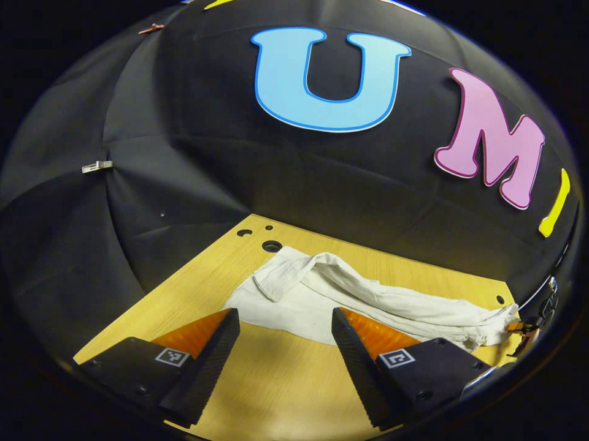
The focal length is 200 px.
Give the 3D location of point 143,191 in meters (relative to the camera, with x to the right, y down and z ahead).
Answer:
(-0.478, -0.109, 0.485)

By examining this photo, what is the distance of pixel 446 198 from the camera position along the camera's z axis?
13.81 inches

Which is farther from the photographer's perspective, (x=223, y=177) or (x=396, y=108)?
(x=223, y=177)

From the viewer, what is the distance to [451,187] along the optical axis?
1.073 feet

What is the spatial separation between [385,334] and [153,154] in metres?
0.68

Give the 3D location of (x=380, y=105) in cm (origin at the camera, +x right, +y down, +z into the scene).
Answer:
(16.0, -24.0, 27.5)

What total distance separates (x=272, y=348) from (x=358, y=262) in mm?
346

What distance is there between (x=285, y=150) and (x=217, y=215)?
0.36m

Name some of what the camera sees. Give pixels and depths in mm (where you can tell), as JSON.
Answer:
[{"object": "wooden table", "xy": [275, 374]}, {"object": "trousers", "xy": [361, 300], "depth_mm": 383}]

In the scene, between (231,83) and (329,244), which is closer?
(231,83)

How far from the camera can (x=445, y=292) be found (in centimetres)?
41.2

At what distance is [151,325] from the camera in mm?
240

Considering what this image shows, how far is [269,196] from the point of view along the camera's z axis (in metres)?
0.56

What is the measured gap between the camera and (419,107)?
0.25 m

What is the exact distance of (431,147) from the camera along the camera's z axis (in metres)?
0.29

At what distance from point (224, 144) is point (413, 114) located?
1.459 ft

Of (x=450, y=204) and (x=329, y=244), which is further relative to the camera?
(x=329, y=244)

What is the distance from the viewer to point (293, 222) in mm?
608
